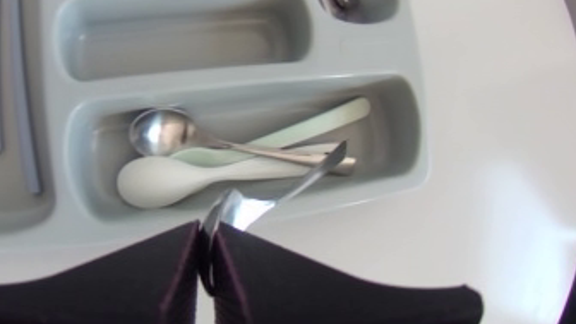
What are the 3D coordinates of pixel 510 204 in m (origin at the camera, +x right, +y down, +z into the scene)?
(0.195, 0.040, 0.298)

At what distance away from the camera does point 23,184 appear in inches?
6.90

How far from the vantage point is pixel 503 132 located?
29.8 cm

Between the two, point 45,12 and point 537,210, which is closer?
point 45,12

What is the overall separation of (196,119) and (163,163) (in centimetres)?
3.0

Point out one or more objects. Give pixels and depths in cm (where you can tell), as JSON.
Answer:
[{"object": "metal spoon", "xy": [163, 132], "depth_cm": 19.4}, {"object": "small metal utensil", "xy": [258, 206]}, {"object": "pale spoon", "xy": [162, 182], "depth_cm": 19.4}]

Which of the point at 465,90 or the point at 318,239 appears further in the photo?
the point at 465,90

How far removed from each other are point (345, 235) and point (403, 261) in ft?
0.171

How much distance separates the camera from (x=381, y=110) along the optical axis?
0.233 metres

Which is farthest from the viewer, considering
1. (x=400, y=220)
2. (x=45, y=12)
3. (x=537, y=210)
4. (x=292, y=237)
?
(x=537, y=210)

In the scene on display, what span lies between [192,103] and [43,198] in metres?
0.096

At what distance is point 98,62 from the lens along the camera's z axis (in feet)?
0.607

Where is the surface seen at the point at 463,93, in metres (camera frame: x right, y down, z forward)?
(0.141, -0.050, 0.283)

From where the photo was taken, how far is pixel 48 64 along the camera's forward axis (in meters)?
0.147

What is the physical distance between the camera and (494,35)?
0.998ft

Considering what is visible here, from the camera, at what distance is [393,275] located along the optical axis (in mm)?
253

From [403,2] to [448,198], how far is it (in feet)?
0.466

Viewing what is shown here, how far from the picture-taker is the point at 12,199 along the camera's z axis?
173 mm
